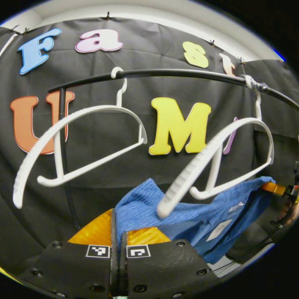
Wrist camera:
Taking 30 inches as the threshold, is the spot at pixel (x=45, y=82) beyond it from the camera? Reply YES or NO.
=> NO.
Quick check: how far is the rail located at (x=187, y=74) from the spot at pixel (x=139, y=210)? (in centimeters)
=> 21.7
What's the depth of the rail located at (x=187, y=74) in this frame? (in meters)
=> 0.172
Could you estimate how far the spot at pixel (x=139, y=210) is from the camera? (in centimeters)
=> 11.7
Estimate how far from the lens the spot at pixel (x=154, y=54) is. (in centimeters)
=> 47.2
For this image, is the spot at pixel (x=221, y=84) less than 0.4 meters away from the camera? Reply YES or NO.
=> NO.
